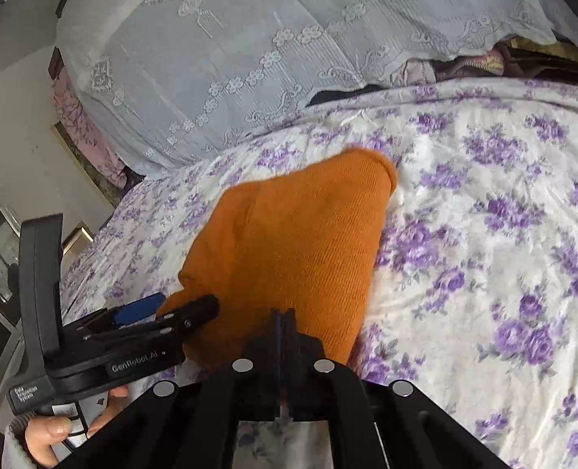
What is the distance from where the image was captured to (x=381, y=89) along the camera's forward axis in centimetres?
42.7

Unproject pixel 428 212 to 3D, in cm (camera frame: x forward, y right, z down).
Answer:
(18.5, 11.5, -1.9)

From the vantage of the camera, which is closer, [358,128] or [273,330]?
[273,330]

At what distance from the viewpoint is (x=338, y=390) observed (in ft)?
0.213

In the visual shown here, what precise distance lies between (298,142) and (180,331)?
34.6 centimetres

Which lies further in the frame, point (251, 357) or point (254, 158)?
point (254, 158)

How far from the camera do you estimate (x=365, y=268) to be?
0.145 meters

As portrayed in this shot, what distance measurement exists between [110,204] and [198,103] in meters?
1.285

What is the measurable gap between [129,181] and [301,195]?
1.362 m

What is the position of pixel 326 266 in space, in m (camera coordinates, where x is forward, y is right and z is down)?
(0.143, 0.021, 0.018)

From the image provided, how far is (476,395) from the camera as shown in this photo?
0.076 m

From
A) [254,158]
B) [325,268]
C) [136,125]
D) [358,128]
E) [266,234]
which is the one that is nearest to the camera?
[325,268]

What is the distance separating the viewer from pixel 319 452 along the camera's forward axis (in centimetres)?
8.6

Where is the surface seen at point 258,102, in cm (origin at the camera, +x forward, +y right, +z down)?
(56.1, -7.3, -32.8)

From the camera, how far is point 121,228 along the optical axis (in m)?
0.691

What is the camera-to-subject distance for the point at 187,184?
588mm

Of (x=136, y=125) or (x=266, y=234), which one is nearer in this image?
(x=266, y=234)

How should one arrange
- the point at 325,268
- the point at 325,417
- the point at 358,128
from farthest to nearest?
the point at 358,128 > the point at 325,268 > the point at 325,417

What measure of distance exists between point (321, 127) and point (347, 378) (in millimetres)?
398

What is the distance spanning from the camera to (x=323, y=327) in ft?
0.403

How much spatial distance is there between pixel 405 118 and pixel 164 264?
368mm

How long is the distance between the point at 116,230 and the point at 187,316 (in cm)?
77.4

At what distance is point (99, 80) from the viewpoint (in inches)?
23.17
